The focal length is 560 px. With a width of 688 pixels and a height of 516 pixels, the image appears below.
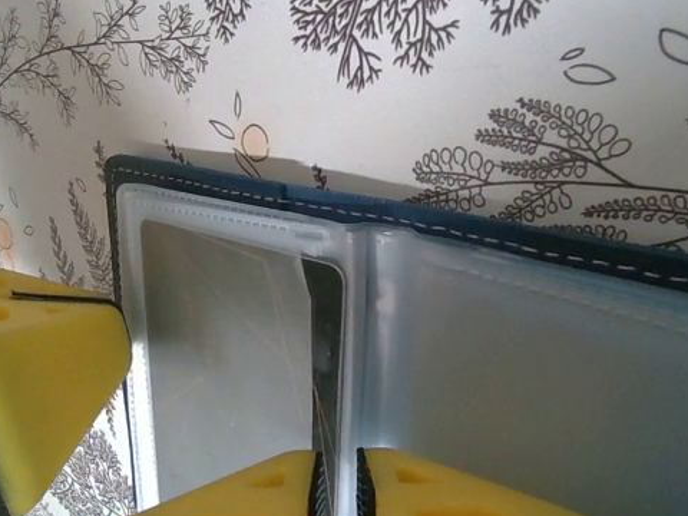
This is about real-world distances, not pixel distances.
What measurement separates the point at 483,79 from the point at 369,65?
2.0cm

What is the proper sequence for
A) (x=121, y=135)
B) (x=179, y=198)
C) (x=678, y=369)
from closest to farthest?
(x=678, y=369) < (x=179, y=198) < (x=121, y=135)

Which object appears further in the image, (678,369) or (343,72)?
(343,72)

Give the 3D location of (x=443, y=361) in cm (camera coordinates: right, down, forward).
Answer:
(1.5, 1.6, 8.7)

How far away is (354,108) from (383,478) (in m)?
0.059

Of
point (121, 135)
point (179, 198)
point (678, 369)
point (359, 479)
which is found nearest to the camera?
point (678, 369)

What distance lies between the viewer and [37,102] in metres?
0.155

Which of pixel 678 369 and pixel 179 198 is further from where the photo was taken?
pixel 179 198

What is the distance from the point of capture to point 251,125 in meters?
0.110

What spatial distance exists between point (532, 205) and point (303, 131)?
44 millimetres

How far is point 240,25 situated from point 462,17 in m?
0.045

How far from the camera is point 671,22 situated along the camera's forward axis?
67 mm

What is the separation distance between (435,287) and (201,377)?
0.060 m

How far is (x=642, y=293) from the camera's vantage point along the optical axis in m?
0.070

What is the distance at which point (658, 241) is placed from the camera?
0.072m

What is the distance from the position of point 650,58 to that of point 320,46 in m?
0.051

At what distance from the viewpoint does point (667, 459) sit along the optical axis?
7.2 cm

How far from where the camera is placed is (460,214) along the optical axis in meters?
0.087

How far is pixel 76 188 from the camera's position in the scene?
153 millimetres

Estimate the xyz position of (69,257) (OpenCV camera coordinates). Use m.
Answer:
(-0.081, 0.000, 0.163)

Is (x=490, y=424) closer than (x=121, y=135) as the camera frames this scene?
Yes

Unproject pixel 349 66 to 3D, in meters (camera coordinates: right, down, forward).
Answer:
(0.001, -0.032, 0.094)

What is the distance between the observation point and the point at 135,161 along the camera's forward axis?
132 mm
